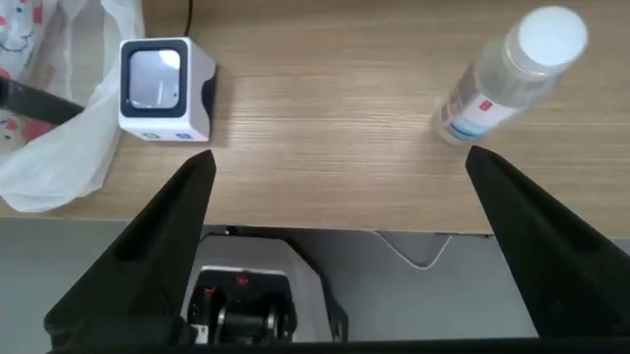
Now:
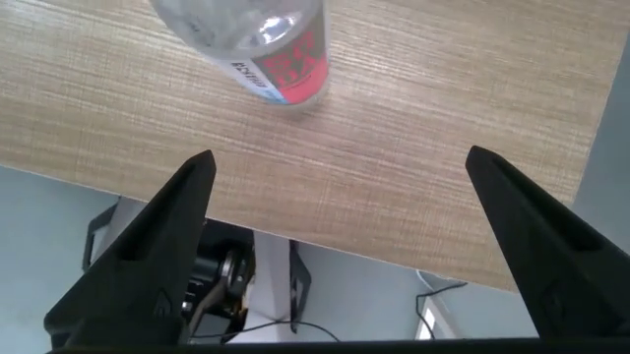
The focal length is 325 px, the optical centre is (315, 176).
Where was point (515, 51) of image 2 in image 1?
[601, 76]
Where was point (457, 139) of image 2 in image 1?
[580, 139]
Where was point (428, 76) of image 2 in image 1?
[546, 104]
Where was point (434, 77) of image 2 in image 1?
[551, 104]
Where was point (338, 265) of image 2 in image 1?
[442, 302]
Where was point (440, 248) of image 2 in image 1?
[596, 217]
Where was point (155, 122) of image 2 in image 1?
[371, 175]
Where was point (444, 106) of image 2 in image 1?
[564, 121]
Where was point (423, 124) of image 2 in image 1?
[554, 135]
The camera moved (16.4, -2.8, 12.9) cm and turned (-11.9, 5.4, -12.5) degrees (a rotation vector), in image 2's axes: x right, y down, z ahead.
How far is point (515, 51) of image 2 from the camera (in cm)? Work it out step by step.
In image 1: (601, 76)
Lens distortion: small
With the camera's turn undone = (601, 76) rotated by (11.9, -5.4, 12.5) degrees = (588, 71)
Parallax in x = 588 − 515 = 73 px
Pixels from centre = 588 − 315 = 273 px
Depth = (focal length × move right − pixels from centre × move ahead) ÷ parallax = (325 × 16.4 − 273 × 12.9) ÷ 73 = (5330 − 3521.7) ÷ 73 = 1808.3 ÷ 73 = 24.8 cm
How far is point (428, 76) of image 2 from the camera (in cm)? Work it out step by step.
In image 1: (546, 104)
Lens distortion: small
With the camera's turn undone = (546, 104) rotated by (11.9, -5.4, 12.5) degrees = (530, 86)
Parallax in x = 530 − 428 = 102 px
Pixels from centre = 530 − 315 = 215 px
Depth = (focal length × move right − pixels from centre × move ahead) ÷ parallax = (325 × 16.4 − 215 × 12.9) ÷ 102 = (5330 − 2773.5) ÷ 102 = 2556.5 ÷ 102 = 25.1 cm
